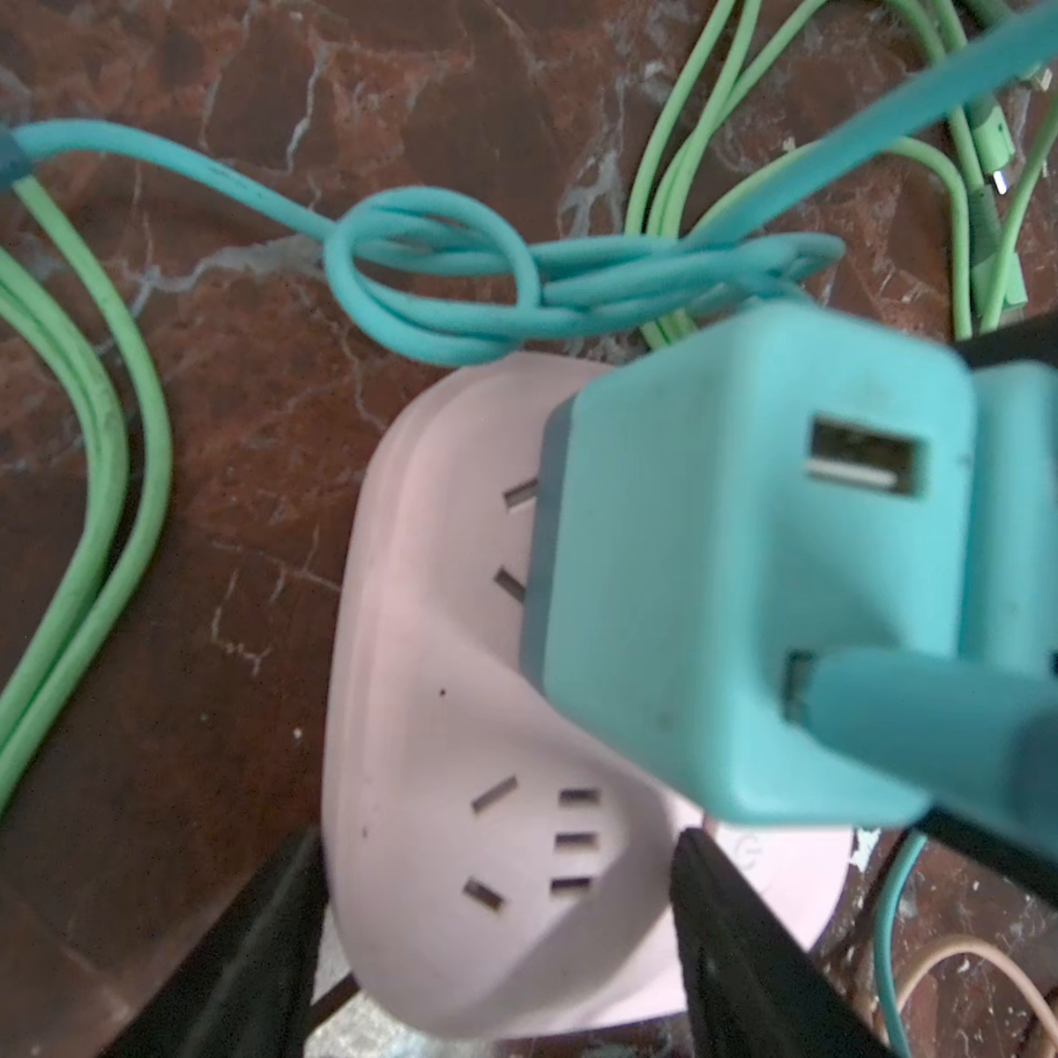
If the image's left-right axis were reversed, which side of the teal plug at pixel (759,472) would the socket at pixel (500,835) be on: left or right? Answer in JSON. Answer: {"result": "right"}
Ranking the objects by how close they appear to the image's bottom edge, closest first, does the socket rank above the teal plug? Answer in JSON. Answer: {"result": "yes"}
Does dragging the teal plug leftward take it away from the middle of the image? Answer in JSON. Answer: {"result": "no"}
